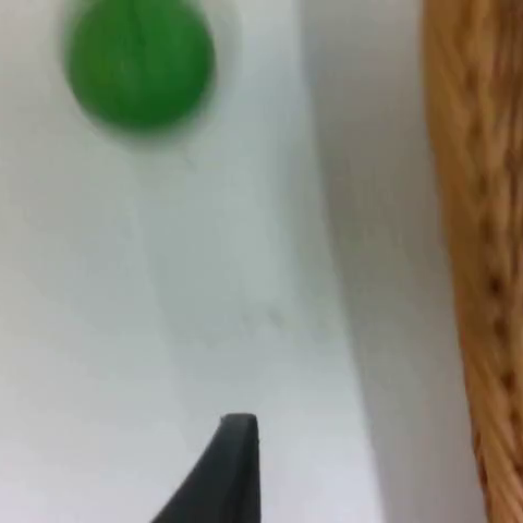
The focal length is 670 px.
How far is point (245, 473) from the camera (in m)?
0.13
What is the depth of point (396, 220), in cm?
24.4
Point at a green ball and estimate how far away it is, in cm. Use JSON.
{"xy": [141, 64], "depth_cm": 19.9}
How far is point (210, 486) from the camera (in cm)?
11.9
